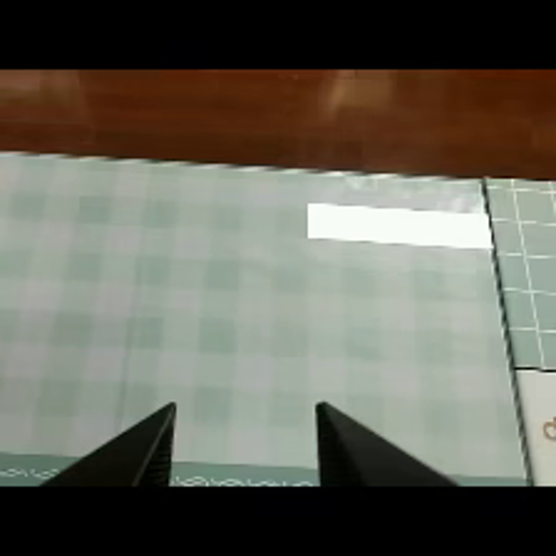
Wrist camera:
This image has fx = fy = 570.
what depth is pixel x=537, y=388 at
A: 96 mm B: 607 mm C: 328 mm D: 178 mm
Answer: B
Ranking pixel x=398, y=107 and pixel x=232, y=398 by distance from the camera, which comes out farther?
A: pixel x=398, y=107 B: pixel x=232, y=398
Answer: A
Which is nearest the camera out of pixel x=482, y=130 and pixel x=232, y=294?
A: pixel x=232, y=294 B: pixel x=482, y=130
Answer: A
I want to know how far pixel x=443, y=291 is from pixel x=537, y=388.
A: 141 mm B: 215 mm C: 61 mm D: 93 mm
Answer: A
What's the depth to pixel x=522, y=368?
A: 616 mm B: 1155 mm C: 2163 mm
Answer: A
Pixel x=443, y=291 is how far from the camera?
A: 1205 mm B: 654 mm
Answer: B
